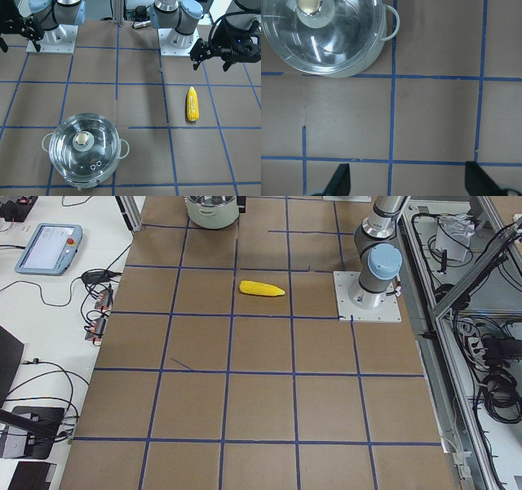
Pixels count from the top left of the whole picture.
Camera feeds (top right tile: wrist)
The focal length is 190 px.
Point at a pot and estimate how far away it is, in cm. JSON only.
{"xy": [355, 65], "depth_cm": 39.6}
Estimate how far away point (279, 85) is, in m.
0.523
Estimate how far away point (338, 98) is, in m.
0.522
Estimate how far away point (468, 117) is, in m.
0.520
